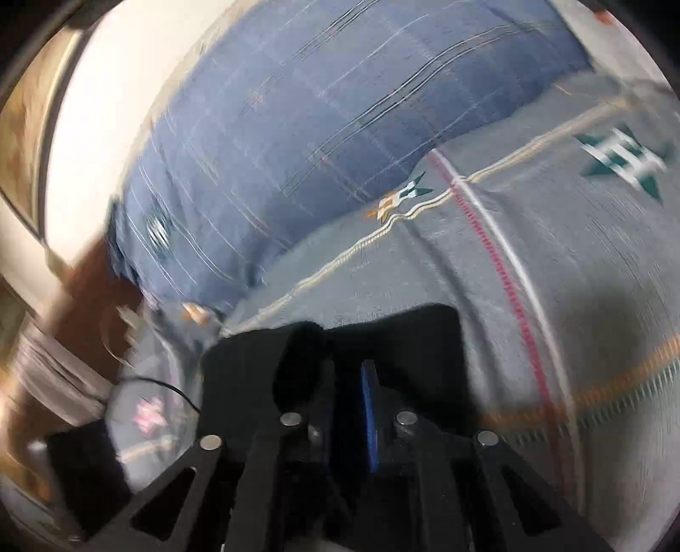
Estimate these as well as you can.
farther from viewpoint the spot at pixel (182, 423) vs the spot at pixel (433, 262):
the spot at pixel (182, 423)
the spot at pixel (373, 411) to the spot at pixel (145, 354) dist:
0.628 m
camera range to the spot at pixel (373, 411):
0.083 m
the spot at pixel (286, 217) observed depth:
0.430 m
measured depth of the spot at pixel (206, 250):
0.461 m
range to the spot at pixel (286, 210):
0.423 m
